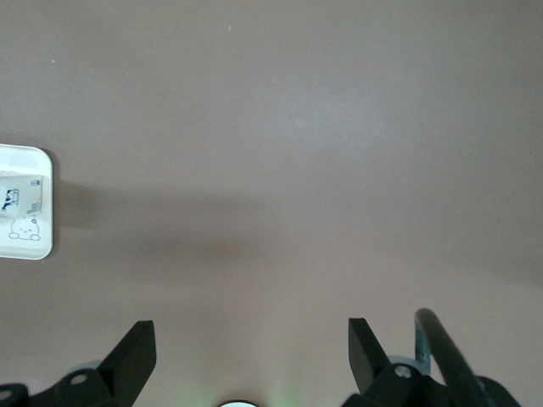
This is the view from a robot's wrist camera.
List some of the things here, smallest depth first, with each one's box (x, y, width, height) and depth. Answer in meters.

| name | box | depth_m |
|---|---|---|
| small white packet | [0, 171, 42, 48] | 0.577 |
| white plastic tray | [0, 144, 53, 116] | 0.618 |

